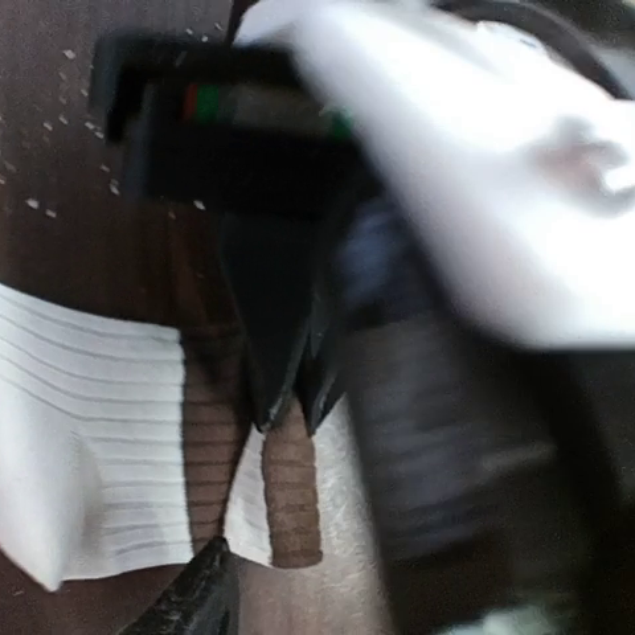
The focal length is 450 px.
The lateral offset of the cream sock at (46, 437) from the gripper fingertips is 9.2 cm to the left.
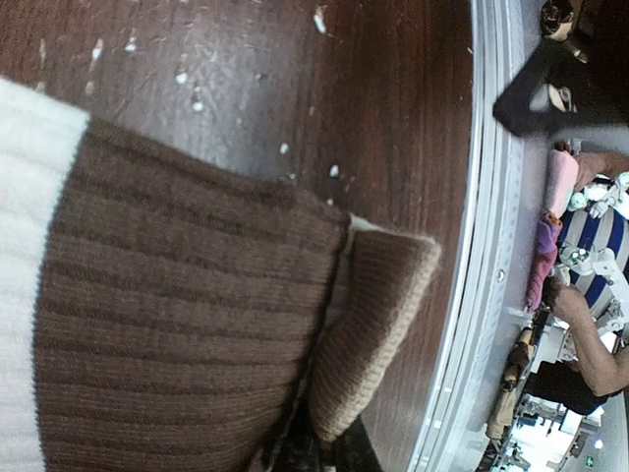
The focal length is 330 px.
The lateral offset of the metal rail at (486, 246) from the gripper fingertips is 10.5 cm to the right.
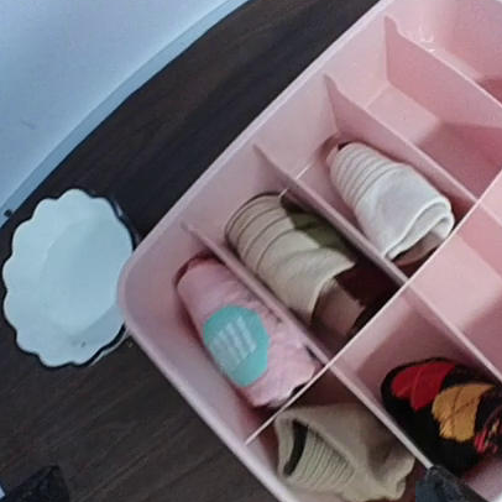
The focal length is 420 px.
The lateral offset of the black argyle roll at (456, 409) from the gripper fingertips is 11.1 cm to the right.
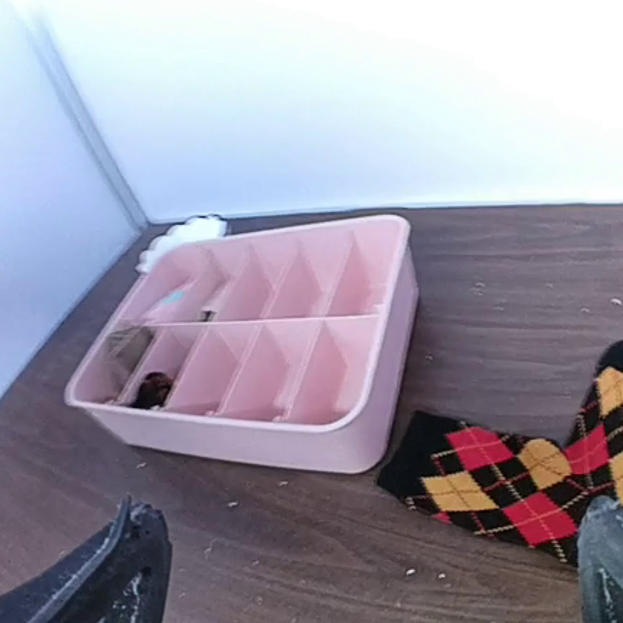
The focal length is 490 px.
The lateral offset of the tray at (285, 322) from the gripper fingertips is 7.0 cm to the left.
